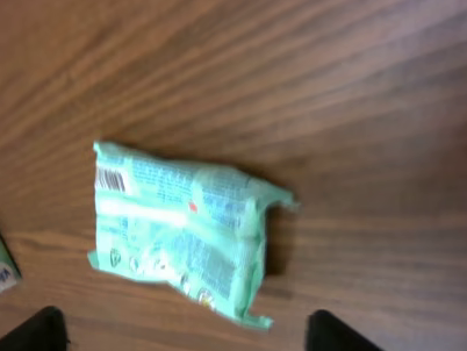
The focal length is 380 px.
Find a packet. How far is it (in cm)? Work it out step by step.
Location: (178, 208)
Endpoints: (172, 285), (197, 162)
Apparent span = √((197 - 172)² + (285 - 162)²) = 126 px
Real span ≈ 6.6 cm
Distance from the camera = focal length × real span / apparent span = 380 × 6.6 / 126 = 19.9 cm
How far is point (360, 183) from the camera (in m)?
0.158
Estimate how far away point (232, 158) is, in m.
0.188
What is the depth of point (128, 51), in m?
0.206
